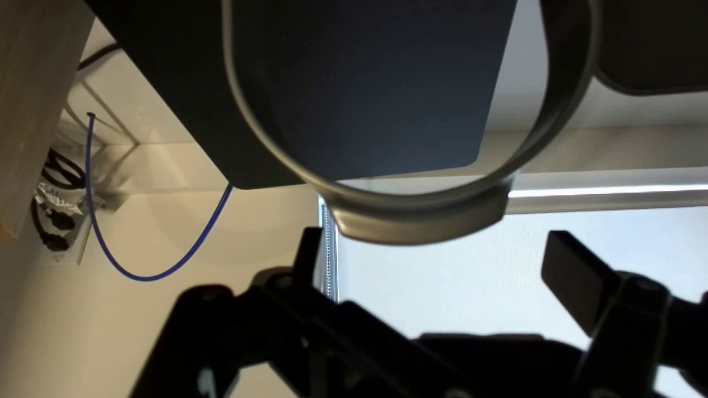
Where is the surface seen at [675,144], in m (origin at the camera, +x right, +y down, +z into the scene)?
(0.648, -0.110, 0.827)

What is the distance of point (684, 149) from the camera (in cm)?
82.5

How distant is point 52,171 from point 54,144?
71 millimetres

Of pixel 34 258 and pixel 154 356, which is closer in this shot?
pixel 154 356

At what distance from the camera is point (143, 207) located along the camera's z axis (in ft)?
2.473

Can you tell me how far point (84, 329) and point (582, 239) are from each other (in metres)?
0.922

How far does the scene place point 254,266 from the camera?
0.709 metres

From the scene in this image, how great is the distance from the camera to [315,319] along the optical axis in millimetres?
92

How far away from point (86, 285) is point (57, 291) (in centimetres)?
4.6

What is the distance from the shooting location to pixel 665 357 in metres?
0.111

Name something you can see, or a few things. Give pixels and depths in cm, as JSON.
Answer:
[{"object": "curved handle", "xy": [420, 220], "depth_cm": 13.7}]

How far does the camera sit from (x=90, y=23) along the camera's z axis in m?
0.300

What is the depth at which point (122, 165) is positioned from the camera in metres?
0.773

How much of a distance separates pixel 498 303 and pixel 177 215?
2.015 ft

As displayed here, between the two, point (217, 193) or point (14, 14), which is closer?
point (14, 14)

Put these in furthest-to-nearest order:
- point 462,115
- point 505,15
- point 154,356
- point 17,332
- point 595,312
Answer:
point 17,332, point 462,115, point 505,15, point 595,312, point 154,356

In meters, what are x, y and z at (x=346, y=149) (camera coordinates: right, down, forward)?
(-0.005, -0.036, 0.296)

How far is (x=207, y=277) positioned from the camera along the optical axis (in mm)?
700
